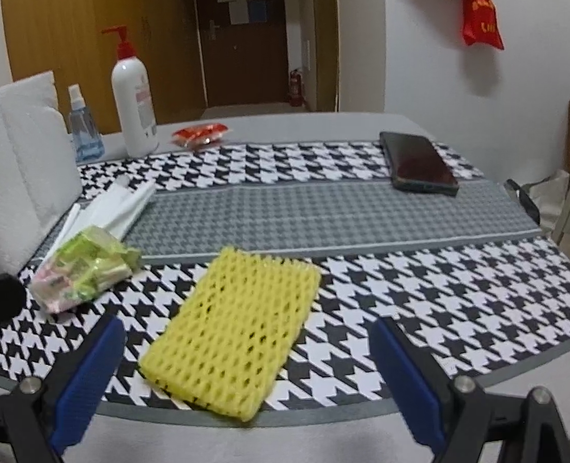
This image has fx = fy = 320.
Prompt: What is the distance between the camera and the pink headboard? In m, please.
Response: pink headboard not found

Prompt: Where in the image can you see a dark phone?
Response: column 418, row 163

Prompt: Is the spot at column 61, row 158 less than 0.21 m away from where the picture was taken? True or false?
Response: false

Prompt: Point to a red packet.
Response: column 201, row 134

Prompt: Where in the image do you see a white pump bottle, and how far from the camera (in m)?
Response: column 132, row 106, 0.371 m

